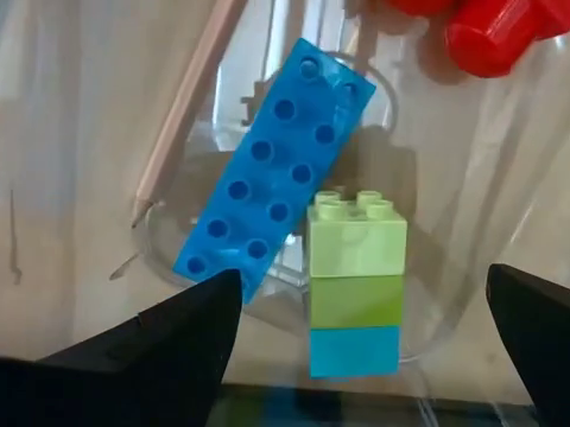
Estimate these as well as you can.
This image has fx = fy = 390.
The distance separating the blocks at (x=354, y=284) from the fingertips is 0.01 m.
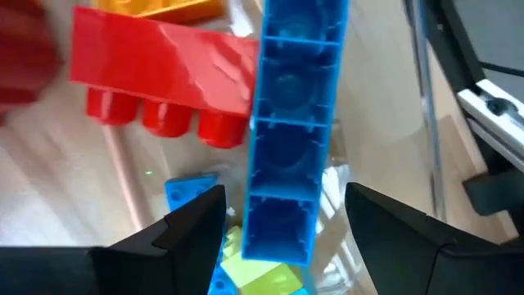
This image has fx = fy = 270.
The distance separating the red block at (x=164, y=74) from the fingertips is 0.09 m.
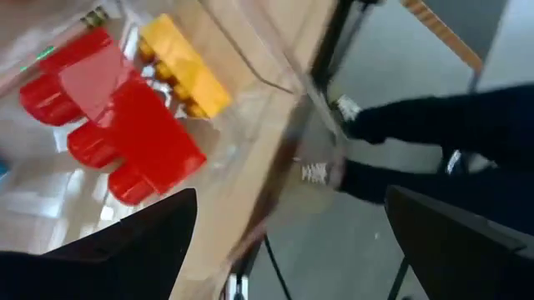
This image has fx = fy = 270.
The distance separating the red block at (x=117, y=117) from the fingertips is 0.11 m.
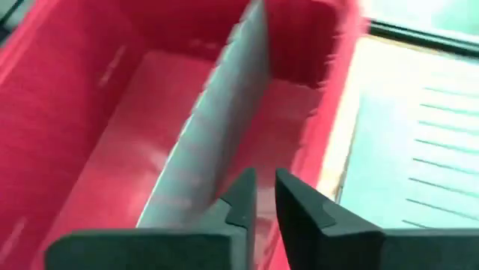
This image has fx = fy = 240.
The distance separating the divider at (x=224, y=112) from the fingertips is 0.20 m.
